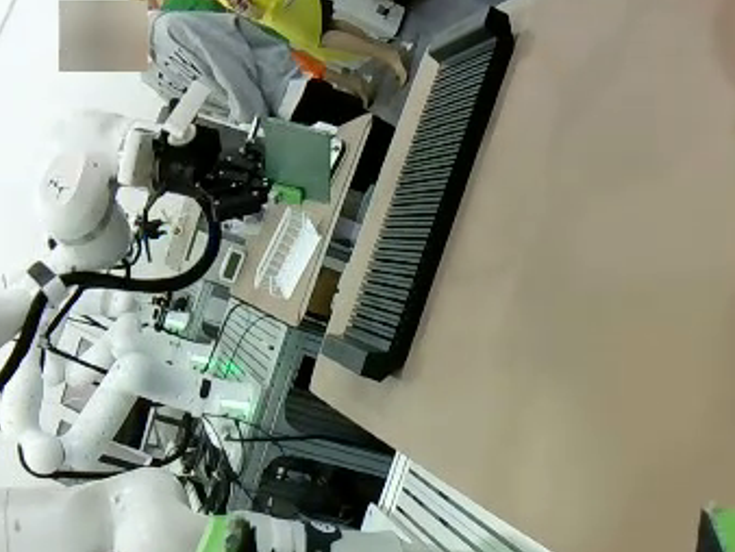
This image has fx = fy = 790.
Can you estimate how far the spot at (642, 392) is from the spot at (375, 546)? [m] Answer in JSON. -> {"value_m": 0.620}
distance from camera to the spot at (642, 392)? [m] Answer in JSON. -> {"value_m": 0.532}
How far back from the lens is the spot at (20, 53)? [m] Answer in JSON. -> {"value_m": 4.547}
how about the spot at (433, 459), is it farther than 0.44 metres from the camera
Answer in JSON. -> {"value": true}
How far back from the lens is the spot at (333, 548)? [m] Answer in JSON. -> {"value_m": 1.014}
What is the depth value of the spot at (331, 396)? [m] Answer in JSON. -> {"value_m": 1.128}
